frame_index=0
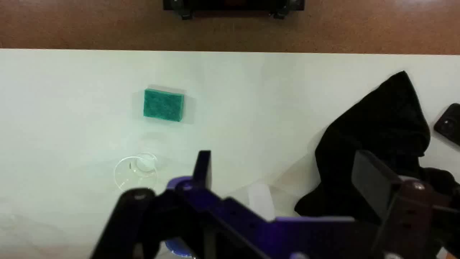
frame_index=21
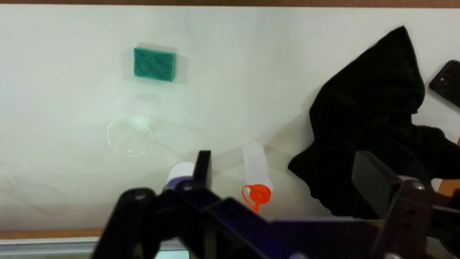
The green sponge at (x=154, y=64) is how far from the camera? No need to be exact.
56 centimetres
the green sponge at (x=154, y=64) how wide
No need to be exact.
6 centimetres
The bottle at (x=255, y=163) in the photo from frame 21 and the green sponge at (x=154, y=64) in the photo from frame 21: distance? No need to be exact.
30 centimetres
